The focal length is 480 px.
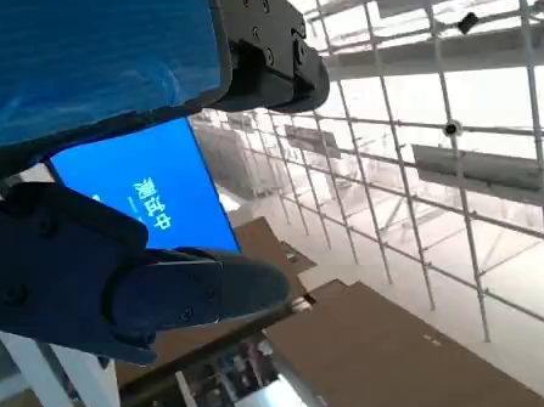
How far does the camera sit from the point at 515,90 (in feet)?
9.240

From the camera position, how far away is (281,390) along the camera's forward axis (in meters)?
3.251

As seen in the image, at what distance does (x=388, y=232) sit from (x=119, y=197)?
3445 millimetres

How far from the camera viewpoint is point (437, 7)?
9.845 ft

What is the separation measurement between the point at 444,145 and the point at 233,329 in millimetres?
1977

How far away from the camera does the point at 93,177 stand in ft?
3.647

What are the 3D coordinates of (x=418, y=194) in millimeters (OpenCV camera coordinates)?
(1153, -64, 3901)

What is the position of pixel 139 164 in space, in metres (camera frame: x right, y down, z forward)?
(-0.326, -0.096, 1.158)

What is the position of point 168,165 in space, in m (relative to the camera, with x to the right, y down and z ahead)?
(-0.261, -0.095, 1.195)

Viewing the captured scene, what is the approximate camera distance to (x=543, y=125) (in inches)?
108.85

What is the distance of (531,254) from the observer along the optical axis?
122.84 inches

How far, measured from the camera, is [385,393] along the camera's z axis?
2.708 m

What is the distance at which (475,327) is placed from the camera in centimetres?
334.0

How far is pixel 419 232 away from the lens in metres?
4.003

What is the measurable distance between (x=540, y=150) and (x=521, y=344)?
3.966ft
